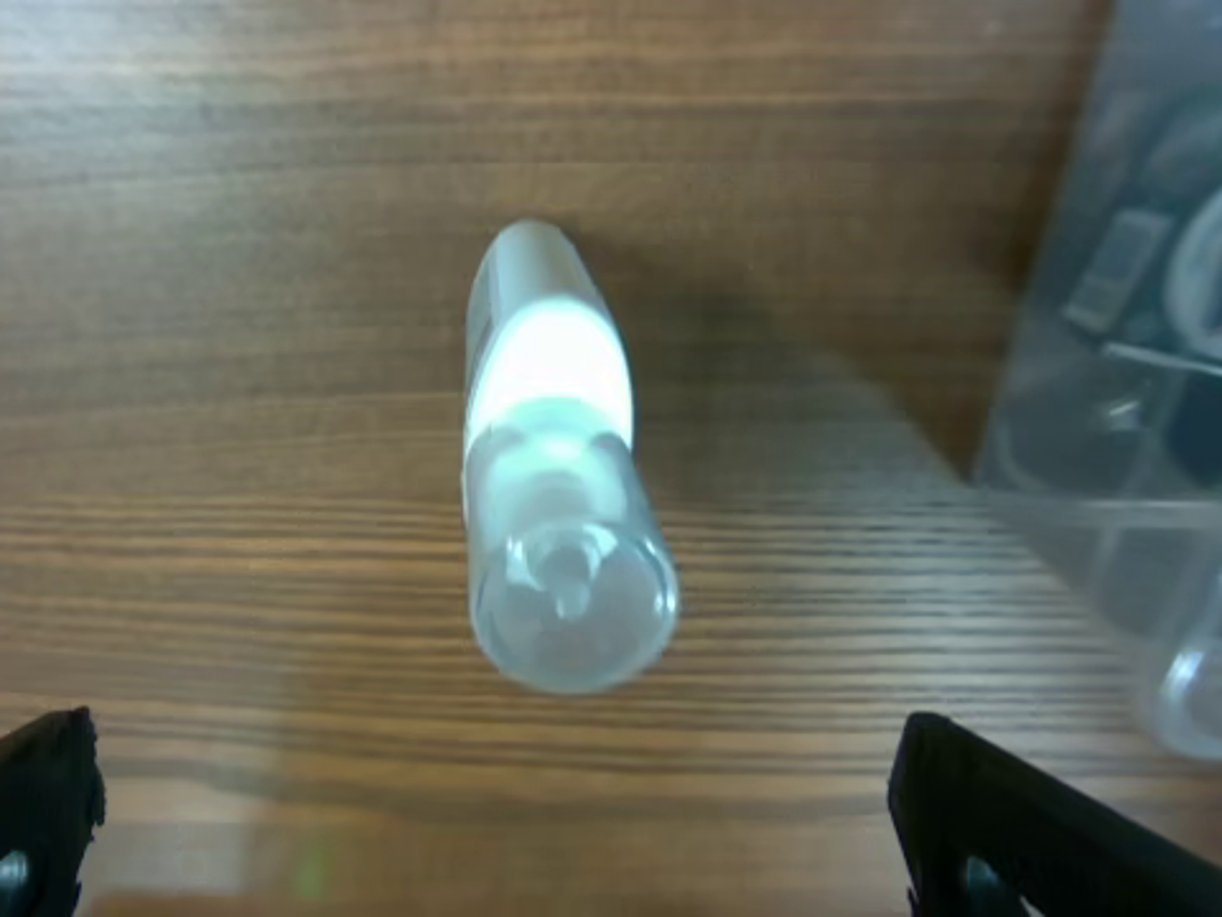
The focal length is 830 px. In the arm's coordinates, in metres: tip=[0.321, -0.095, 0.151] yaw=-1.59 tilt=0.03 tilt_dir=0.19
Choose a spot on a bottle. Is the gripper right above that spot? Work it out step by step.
Bottle: pixel (576, 584)
Where the gripper would land: (496, 623)
Error right in the picture ≈ 0.011 m
Error up in the picture ≈ 0.007 m
Picture right, in the arm's axes = (cos(yaw), sin(yaw)) = (cos(-1.59), sin(-1.59)) = (-0.019, -1.000)
Picture up, in the arm's axes = (-sin(yaw), cos(yaw)) = (1.000, -0.019)
Move = error right × picture right + error up × picture up = 0.011 × (-0.019, -1.000) + 0.007 × (1.000, -0.019) = (0.007, -0.011) m
Goal = tip + move = (0.321, -0.095) + (0.007, -0.011) = (0.328, -0.106) m
Distance to move = √(0.007² + (-0.011)²) = 0.013 m
Lined up (within 0.02 m)? 0.013 < 0.02, so yes
